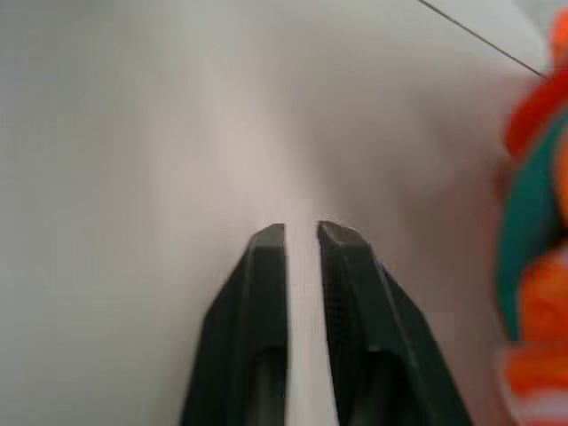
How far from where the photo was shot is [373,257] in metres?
0.071

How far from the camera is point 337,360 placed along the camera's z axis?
68 millimetres

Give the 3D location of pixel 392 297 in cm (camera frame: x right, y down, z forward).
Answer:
(2.1, 1.6, 6.5)

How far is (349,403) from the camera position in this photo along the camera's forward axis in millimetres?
64

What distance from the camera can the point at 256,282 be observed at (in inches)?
2.59

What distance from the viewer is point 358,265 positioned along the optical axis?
0.069 meters

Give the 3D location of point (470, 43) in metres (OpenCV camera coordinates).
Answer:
(0.157, -0.138, 0.283)

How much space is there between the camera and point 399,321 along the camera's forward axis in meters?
0.061

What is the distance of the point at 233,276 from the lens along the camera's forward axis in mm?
70

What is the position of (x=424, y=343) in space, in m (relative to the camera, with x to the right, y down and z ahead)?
(0.025, 0.022, 0.060)

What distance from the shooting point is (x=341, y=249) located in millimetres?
73

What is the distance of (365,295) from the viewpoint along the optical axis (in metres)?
0.063
